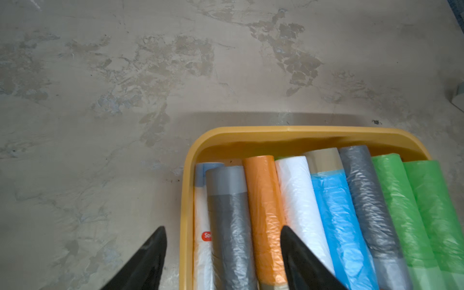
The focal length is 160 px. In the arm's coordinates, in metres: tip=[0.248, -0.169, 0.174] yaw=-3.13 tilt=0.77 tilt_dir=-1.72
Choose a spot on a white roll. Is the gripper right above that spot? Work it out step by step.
White roll: at (200, 213)
Going straight down, the gripper lands at: (212, 213)
Gap right in the image ≈ -0.011 m
Gap up in the image ≈ -0.003 m
Image right, in the arm's axes = (cos(yaw), sin(yaw)) = (cos(-3.13), sin(-3.13)) = (-1.000, -0.012)
Image up, in the arm's axes = (-sin(yaw), cos(yaw)) = (0.012, -1.000)
Move = gap right · image right + gap up · image up = -0.011 · (-1.000, -0.012) + (-0.003) · (0.012, -1.000) = (0.011, 0.003) m
Goal = tip + move = (0.248, -0.169) + (0.011, 0.003) = (0.259, -0.166) m
Length of the move = √(0.011² + 0.003²) = 0.011 m
Lined up (within 0.02 m)? 0.011 < 0.02, so yes
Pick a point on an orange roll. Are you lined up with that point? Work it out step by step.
Orange roll: at (263, 213)
Going straight down, the gripper lands at: (212, 213)
Gap right in the image ≈ 0.057 m
Gap up in the image ≈ -0.001 m
Image right, in the arm's axes = (cos(yaw), sin(yaw)) = (cos(-3.13), sin(-3.13)) = (-1.000, -0.012)
Image up, in the arm's axes = (-sin(yaw), cos(yaw)) = (0.012, -1.000)
Move = gap right · image right + gap up · image up = 0.057 · (-1.000, -0.012) + (-0.001) · (0.012, -1.000) = (-0.057, 0.000) m
Goal = tip + move = (0.248, -0.169) + (-0.057, 0.000) = (0.191, -0.169) m
Length of the move = √((-0.057)² + 0.000²) = 0.057 m
Lined up (within 0.02 m)? 0.057 ≥ 0.02, so no
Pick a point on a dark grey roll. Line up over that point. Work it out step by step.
Dark grey roll: at (231, 226)
Going straight down, the gripper lands at: (212, 213)
Gap right in the image ≈ 0.020 m
Gap up in the image ≈ -0.011 m
Image right, in the arm's axes = (cos(yaw), sin(yaw)) = (cos(-3.13), sin(-3.13)) = (-1.000, -0.012)
Image up, in the arm's axes = (-sin(yaw), cos(yaw)) = (0.012, -1.000)
Move = gap right · image right + gap up · image up = 0.020 · (-1.000, -0.012) + (-0.011) · (0.012, -1.000) = (-0.020, 0.011) m
Goal = tip + move = (0.248, -0.169) + (-0.020, 0.011) = (0.228, -0.158) m
Length of the move = √((-0.020)² + 0.011²) = 0.023 m
Lined up already (within 0.02 m)? 0.023 ≥ 0.02, so no
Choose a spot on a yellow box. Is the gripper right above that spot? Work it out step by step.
Yellow box: at (288, 130)
Going straight down, the gripper lands at: (212, 213)
Gap right in the image ≈ 0.098 m
Gap up in the image ≈ 0.093 m
Image right, in the arm's axes = (cos(yaw), sin(yaw)) = (cos(-3.13), sin(-3.13)) = (-1.000, -0.012)
Image up, in the arm's axes = (-sin(yaw), cos(yaw)) = (0.012, -1.000)
Move = gap right · image right + gap up · image up = 0.098 · (-1.000, -0.012) + 0.093 · (0.012, -1.000) = (-0.097, -0.094) m
Goal = tip + move = (0.248, -0.169) + (-0.097, -0.094) = (0.151, -0.263) m
Length of the move = √((-0.097)² + (-0.094)²) = 0.135 m
Lined up (within 0.02 m)? 0.135 ≥ 0.02, so no
